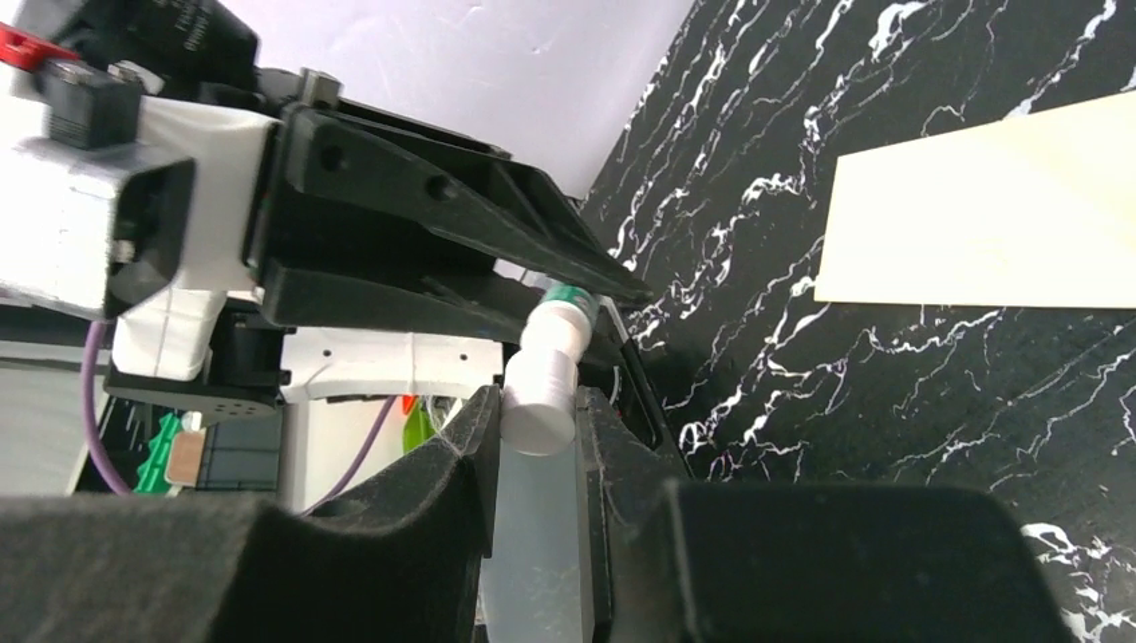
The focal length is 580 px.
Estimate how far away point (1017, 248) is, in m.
0.32
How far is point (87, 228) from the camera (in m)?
0.14
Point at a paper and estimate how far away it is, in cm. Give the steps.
Location: (983, 213)
Opposite edges: (975, 127), (975, 304)
Span in pixels = 304 - 127 = 177 px
Actual span: about 10.9 cm
Depth = focal length * actual span / span in pixels = 580 * 10.9 / 177 = 35.7 cm
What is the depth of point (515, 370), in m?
0.15
